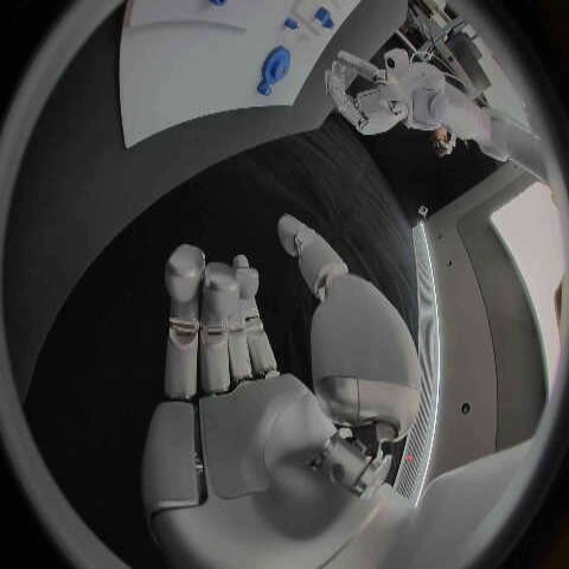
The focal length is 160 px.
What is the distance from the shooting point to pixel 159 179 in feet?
0.63

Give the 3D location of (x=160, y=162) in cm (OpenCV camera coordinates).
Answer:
(-17.4, -14.2, 17.1)

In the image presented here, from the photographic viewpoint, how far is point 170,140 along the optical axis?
0.16 metres

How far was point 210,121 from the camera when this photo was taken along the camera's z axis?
0.631ft

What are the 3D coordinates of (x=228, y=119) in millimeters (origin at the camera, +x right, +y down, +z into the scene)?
(-91, -235, 219)

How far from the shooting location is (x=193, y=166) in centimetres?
24.4

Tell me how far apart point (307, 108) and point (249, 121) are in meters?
0.28

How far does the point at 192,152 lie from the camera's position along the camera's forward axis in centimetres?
21.4

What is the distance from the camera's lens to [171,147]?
6.61 inches

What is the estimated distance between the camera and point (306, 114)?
44.0 centimetres

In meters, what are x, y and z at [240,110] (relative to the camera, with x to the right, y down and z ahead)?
(-0.072, -0.254, 0.223)

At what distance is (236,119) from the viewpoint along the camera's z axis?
23.5 centimetres

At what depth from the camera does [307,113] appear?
439 millimetres
